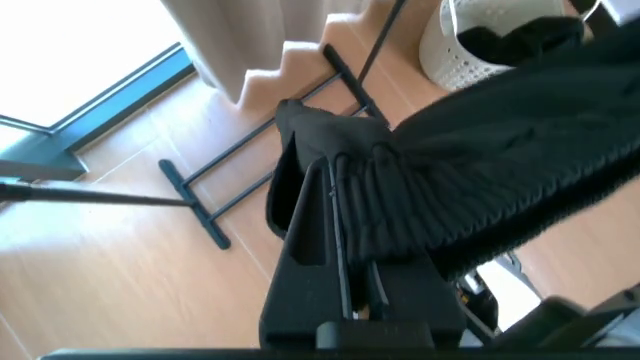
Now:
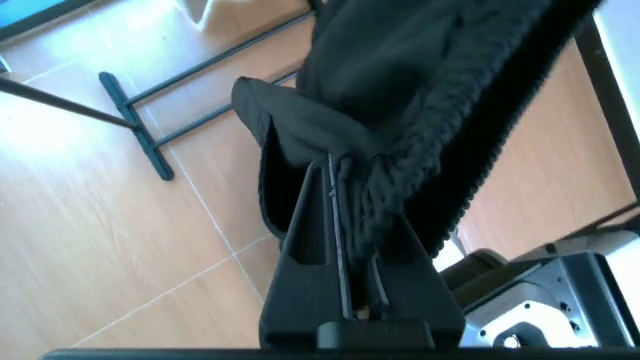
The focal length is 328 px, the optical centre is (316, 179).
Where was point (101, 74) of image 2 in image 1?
[160, 162]
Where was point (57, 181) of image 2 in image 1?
[130, 262]
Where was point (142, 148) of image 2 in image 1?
[200, 223]
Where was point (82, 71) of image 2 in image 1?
[144, 161]
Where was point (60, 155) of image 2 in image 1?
[131, 238]
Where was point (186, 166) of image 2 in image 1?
[240, 233]
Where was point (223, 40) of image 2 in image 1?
[261, 114]
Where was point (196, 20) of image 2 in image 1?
[235, 101]
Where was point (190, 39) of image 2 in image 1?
[232, 118]
